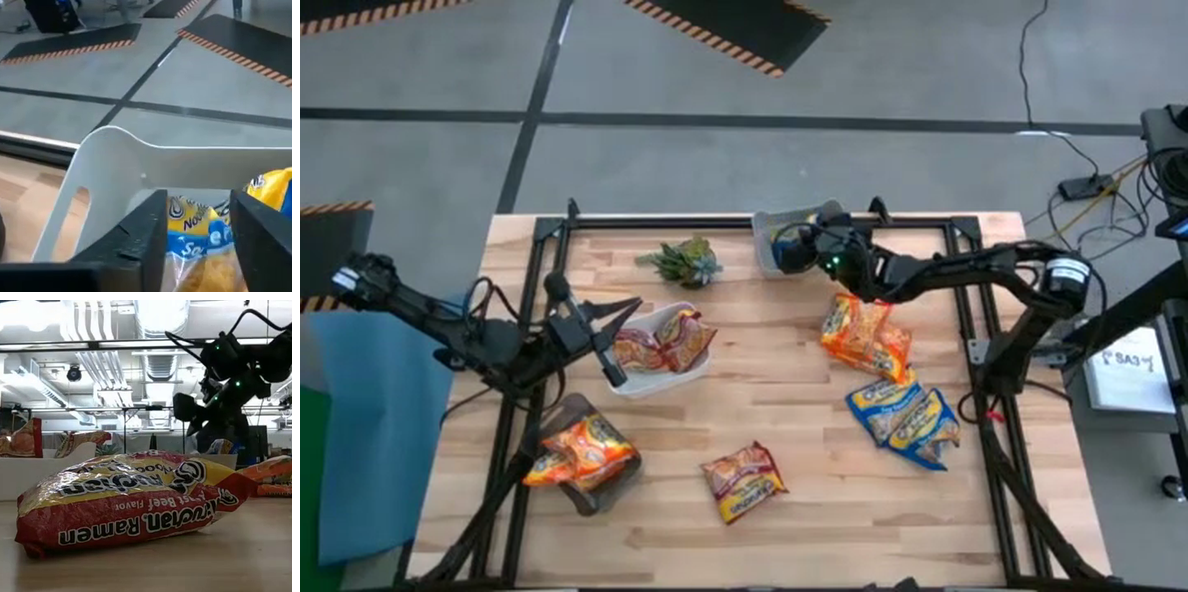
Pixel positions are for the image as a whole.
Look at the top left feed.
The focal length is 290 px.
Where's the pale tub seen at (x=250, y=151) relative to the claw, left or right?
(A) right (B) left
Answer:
A
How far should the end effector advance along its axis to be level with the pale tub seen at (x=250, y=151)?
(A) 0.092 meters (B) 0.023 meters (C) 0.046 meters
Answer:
A
